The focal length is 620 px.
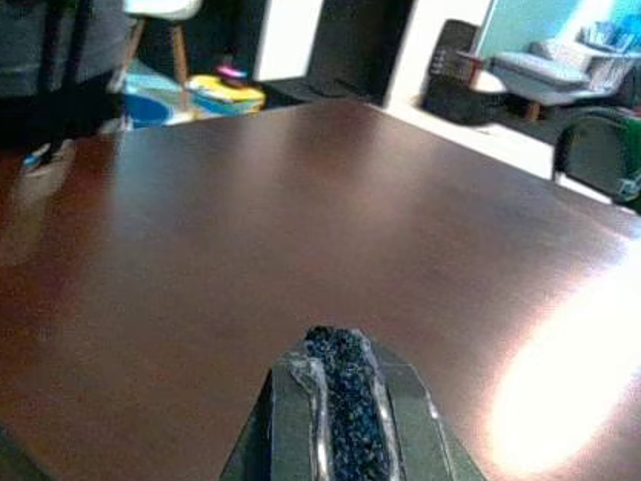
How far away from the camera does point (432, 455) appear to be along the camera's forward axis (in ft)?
0.25

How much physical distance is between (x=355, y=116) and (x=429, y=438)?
0.77m

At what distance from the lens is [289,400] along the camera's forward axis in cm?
8.1

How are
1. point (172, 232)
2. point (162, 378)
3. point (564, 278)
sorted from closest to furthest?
point (162, 378) → point (172, 232) → point (564, 278)

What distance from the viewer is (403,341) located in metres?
0.36

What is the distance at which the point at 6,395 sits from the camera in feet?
0.81

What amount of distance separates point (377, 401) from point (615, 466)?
0.917 feet

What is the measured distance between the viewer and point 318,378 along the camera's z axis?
0.09m

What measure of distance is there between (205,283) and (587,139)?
3.307 ft

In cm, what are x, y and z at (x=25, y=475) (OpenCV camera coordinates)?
(-11.5, 9.1, 22.8)

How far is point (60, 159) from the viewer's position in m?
0.47

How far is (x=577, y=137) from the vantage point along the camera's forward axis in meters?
1.20

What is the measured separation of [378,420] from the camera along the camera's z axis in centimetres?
7.9

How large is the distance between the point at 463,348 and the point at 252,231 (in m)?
0.16

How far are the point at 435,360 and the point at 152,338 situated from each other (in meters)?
0.16

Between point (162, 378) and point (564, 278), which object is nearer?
point (162, 378)

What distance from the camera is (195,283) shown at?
0.35m

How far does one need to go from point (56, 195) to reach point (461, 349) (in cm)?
28.2

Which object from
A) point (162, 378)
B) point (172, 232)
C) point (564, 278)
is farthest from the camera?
point (564, 278)

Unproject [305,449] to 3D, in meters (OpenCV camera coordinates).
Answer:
(-0.002, 0.025, 0.073)

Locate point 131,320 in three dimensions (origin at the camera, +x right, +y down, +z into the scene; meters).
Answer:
(-0.097, 0.041, 0.311)
